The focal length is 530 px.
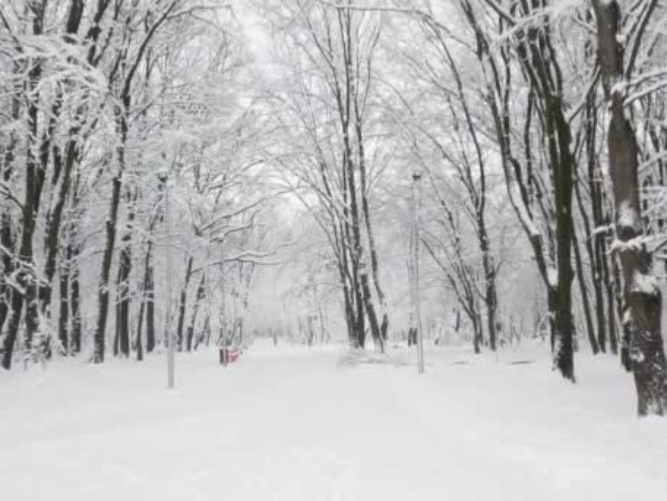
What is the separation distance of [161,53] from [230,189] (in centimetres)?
1095

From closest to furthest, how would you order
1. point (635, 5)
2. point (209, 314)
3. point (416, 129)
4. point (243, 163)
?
point (635, 5), point (416, 129), point (243, 163), point (209, 314)

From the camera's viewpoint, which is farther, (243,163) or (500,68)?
(243,163)

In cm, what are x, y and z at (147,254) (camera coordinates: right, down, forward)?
(-909, 18, 2577)

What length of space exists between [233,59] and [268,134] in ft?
13.1

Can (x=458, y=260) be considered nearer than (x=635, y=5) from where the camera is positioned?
No

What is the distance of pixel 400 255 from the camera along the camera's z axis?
3719 centimetres

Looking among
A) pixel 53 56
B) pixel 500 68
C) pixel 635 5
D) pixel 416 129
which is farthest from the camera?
pixel 416 129

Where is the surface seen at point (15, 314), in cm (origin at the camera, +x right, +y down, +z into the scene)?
(-818, 164, 1362)

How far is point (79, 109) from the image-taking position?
13.7m

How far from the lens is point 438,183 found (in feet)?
91.9

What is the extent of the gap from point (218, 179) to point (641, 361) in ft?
91.2

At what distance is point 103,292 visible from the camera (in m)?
18.4

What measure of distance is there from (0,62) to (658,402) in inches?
560

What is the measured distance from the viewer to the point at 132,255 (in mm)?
25321

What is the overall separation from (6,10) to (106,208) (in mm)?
9981

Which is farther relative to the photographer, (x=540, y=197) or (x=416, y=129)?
(x=416, y=129)

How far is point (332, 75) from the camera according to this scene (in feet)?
75.1

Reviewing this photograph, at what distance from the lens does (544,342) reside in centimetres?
4309

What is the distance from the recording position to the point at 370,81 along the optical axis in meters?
22.9

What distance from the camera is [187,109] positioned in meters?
20.1

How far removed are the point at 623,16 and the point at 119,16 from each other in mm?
13311

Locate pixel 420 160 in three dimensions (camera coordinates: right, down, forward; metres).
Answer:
(3.96, -4.09, 23.98)
